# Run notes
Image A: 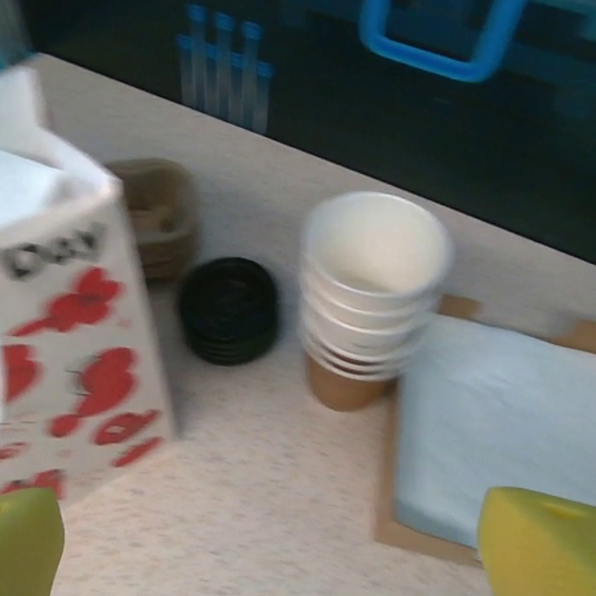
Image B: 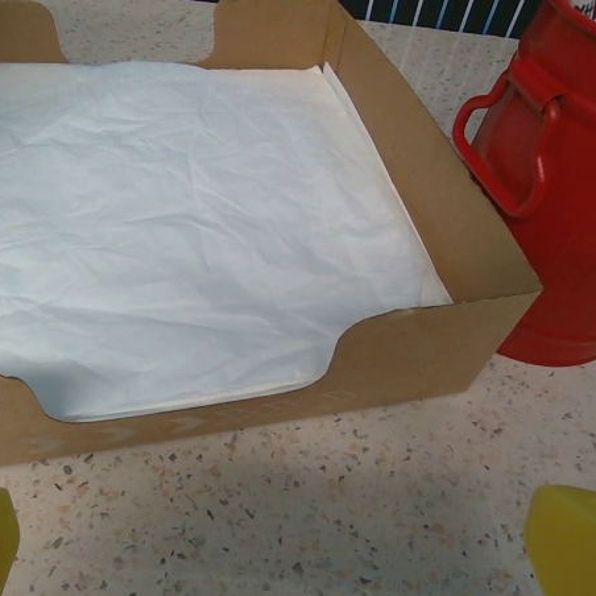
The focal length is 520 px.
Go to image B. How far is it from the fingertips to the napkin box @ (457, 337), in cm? 8.9
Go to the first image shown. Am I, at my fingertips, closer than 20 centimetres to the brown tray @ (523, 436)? Nope
